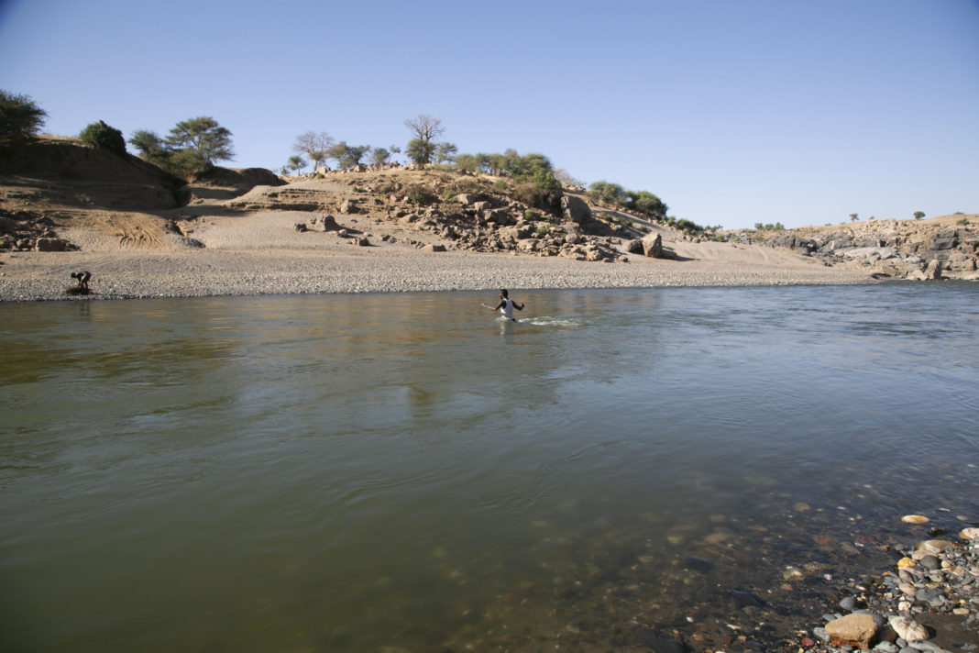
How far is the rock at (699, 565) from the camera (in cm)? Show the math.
Endpoints: (684, 560), (713, 568)
Real size ≈ 20.8 cm
Apparent size = sqrt((713 - 684)^2 + (568 - 560)^2) = 30 px
Focal length ≈ 560 px
Distance = focal length * real size / apparent size = 560 * 20.8 / 30 = 388.3 cm
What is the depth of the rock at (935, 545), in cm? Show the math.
Endpoints: (917, 544), (954, 547)
Real size ≈ 27.3 cm
Apparent size = sqrt((954 - 917)^2 + (547 - 544)^2) = 37 px
Distance = focal length * real size / apparent size = 560 * 27.3 / 37 = 413.2 cm
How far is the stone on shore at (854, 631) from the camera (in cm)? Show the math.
Endpoints: (824, 628), (877, 628)
Real size ≈ 29.3 cm
Apparent size = 877 - 824 = 53 px
Distance = focal length * real size / apparent size = 560 * 29.3 / 53 = 309.6 cm
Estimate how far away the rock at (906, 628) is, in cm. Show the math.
Endpoints: (888, 618), (928, 638)
Real size ≈ 25.6 cm
Apparent size = sqrt((928 - 888)^2 + (638 - 618)^2) = 45 px
Distance = focal length * real size / apparent size = 560 * 25.6 / 45 = 318.6 cm
